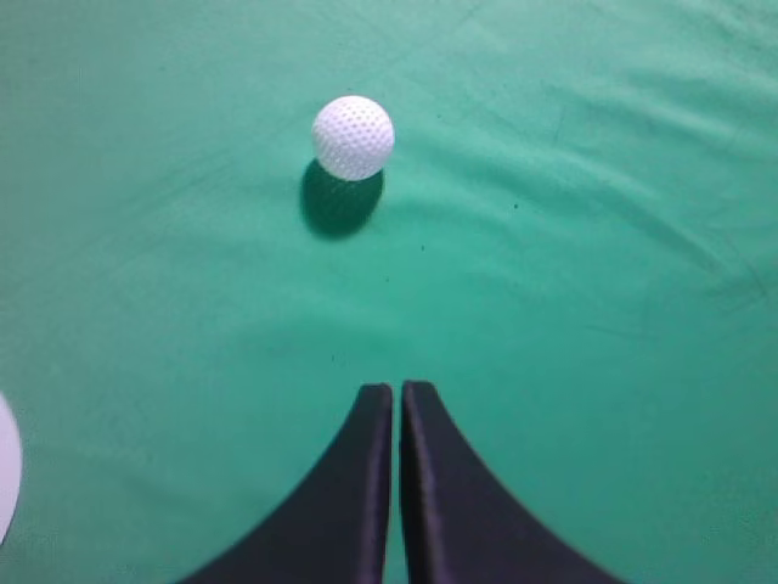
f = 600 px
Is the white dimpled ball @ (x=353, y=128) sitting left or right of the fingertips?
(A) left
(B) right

A

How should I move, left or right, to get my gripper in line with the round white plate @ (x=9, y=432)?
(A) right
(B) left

B

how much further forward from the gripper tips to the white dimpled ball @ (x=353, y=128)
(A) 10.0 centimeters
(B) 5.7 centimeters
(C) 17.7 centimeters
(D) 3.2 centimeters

C

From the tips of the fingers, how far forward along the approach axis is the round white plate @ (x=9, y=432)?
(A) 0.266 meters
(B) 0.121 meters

B

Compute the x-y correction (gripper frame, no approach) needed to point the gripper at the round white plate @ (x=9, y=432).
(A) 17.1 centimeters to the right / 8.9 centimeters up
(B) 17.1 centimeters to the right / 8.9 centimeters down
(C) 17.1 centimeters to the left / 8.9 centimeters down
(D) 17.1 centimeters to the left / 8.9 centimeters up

C

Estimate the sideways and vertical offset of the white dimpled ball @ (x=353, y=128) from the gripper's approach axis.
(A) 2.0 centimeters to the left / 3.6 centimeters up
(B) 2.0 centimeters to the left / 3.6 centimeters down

A

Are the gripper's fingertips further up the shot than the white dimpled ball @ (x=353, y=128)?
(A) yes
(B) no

B

